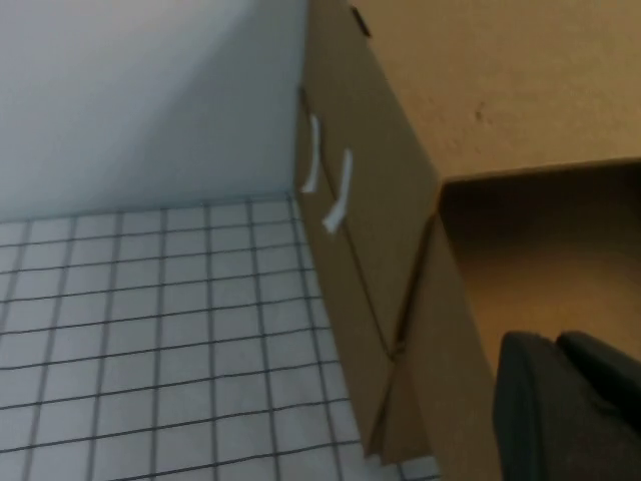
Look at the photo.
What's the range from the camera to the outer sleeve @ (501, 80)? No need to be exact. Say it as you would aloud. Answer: thirty-eight centimetres
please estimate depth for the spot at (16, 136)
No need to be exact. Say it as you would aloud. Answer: sixty centimetres
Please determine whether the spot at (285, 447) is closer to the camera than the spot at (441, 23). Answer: no
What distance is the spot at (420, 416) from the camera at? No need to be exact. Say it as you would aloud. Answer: forty-two centimetres
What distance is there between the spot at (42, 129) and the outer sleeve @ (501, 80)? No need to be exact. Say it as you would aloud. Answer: forty-four centimetres
